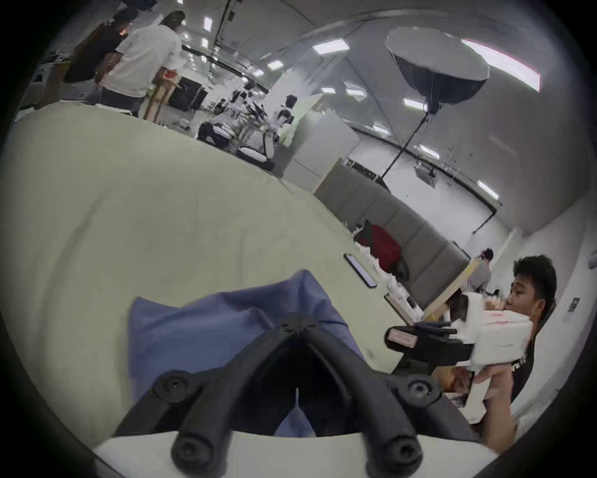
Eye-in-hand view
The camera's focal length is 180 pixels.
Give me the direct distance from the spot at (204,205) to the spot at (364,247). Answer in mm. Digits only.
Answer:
719
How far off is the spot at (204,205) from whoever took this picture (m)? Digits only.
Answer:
0.333
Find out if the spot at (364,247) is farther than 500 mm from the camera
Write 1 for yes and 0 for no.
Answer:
1
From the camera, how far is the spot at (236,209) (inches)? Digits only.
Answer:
16.1
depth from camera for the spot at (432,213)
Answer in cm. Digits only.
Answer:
492.6
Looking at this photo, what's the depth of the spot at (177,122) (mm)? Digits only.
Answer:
2784
